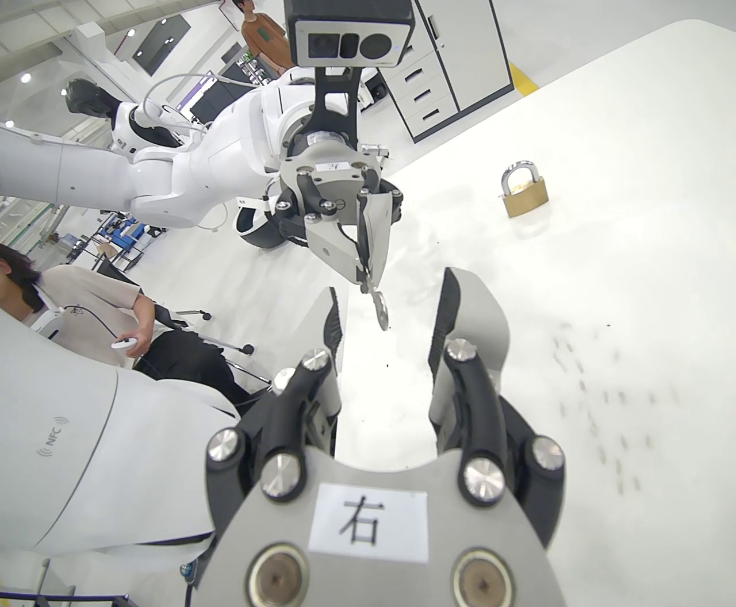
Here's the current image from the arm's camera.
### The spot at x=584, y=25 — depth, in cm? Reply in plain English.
The depth of the spot at x=584, y=25 is 171.9 centimeters.

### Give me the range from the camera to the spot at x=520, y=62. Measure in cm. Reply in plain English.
Relative to the camera, the spot at x=520, y=62 sits at a depth of 189.7 centimeters.

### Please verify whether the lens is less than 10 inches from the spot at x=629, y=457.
Yes.

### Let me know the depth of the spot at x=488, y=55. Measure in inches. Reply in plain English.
In this image, the depth of the spot at x=488, y=55 is roughly 62.2 inches.

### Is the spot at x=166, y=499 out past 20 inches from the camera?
No.

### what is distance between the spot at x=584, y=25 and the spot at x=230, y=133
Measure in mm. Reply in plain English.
distance from the spot at x=584, y=25 to the spot at x=230, y=133 is roughly 2697 millimeters

